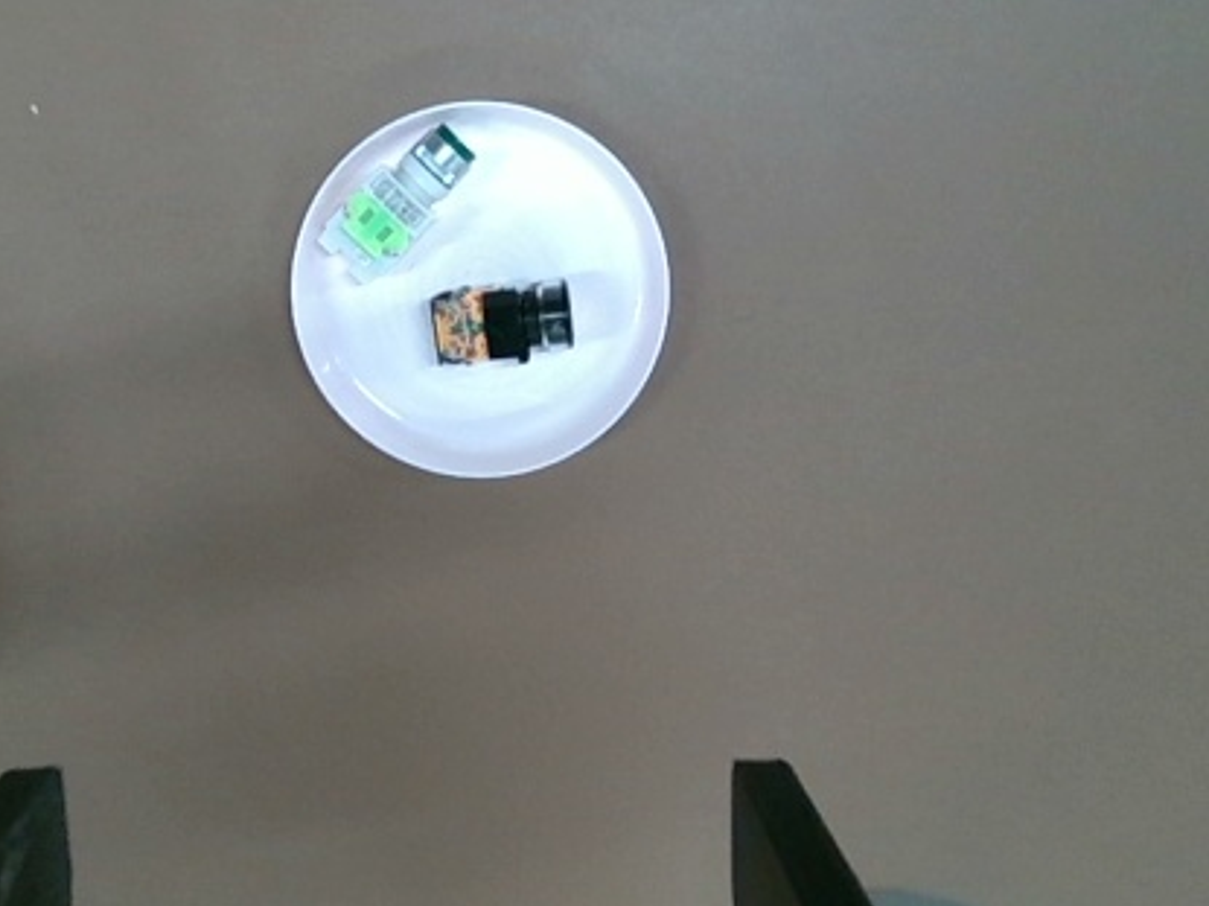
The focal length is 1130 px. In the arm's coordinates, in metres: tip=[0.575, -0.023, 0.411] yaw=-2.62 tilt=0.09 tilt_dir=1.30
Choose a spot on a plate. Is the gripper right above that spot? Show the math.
Plate: pixel (546, 208)
Going straight down, the gripper lands at: (495, 353)
Offset right in the image ~ 0.025 m
Offset up in the image ~ 0.068 m
Image right, in the arm's axes = (cos(yaw), sin(yaw)) = (cos(-2.62), sin(-2.62)) = (-0.867, -0.498)
Image up, in the arm's axes = (-sin(yaw), cos(yaw)) = (0.498, -0.867)
Move = offset right * image right + offset up * image up = 0.025 * (-0.867, -0.498) + 0.068 * (0.498, -0.867) = (0.012, -0.071) m
Target = tip + move = (0.575, -0.023) + (0.012, -0.071) = (0.587, -0.094) m
Length of the move = sqrt(0.012**2 + (-0.071)**2) = 0.072 m
Lined up (within 0.02 m)? 0.072 >= 0.02, so no
